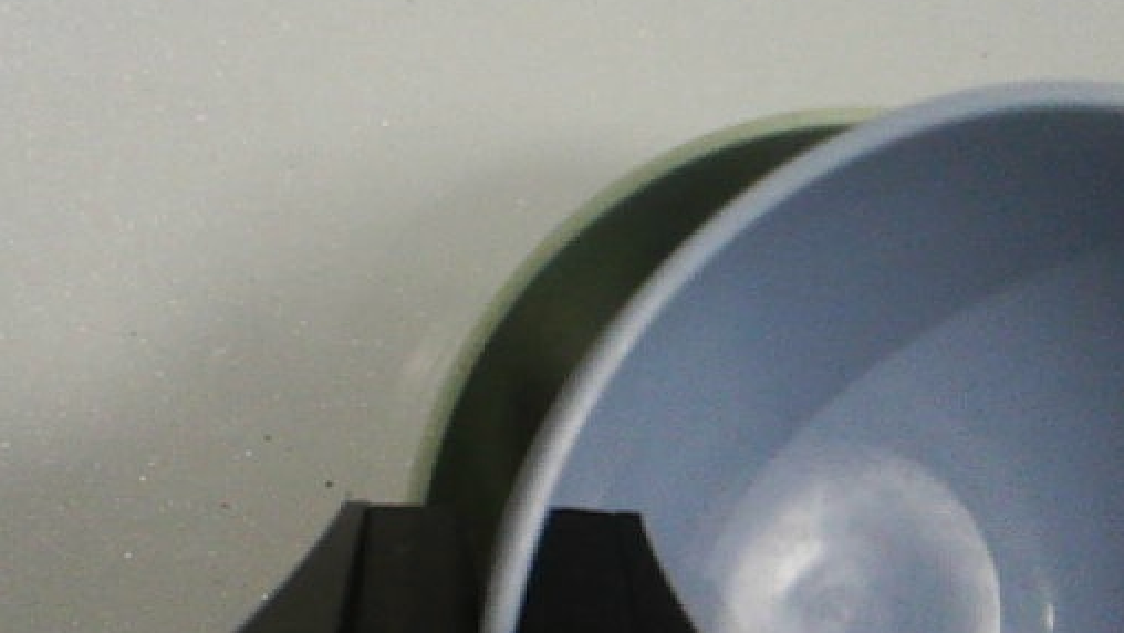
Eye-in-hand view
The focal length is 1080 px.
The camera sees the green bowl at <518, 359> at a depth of 0.187 m.
